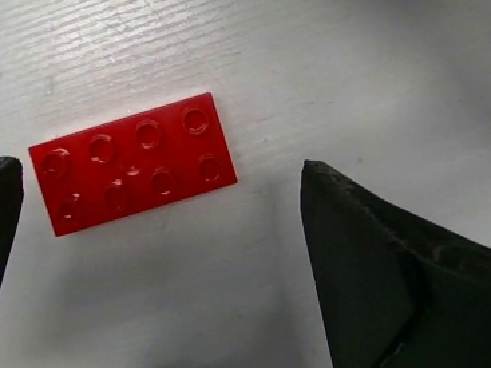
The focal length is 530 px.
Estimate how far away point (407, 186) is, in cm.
19.1
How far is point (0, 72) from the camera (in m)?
0.19
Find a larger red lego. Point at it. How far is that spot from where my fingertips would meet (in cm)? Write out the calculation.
Where the fingertips would meet: at (158, 171), depth ~ 14.9 cm
Larger red lego: at (158, 157), depth ~ 17.4 cm
Forward = object depth - fingertip depth = 17.4 - 14.9 = 2.5 cm
Right of the fingertips ~ -0.1 cm
Down from the fingertips ~ -0.2 cm
Straight-line distance = sqrt(forward**2 + right**2 + down**2) = sqrt(2.5**2 + (-0.1)**2 + (-0.2)**2) = 2.5 cm
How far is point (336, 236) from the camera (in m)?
0.12
